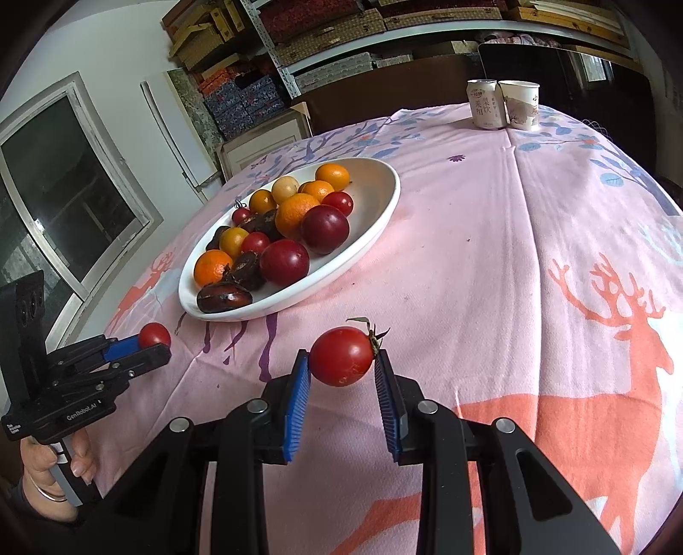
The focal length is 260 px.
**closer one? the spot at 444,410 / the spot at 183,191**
the spot at 444,410

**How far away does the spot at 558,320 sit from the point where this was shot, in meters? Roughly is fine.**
0.12 m

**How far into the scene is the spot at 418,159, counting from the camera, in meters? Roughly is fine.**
0.32 m

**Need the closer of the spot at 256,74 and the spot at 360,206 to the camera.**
the spot at 360,206

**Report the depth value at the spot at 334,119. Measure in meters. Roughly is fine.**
1.09 m

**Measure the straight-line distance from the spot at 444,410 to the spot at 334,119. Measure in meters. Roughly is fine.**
1.34 m

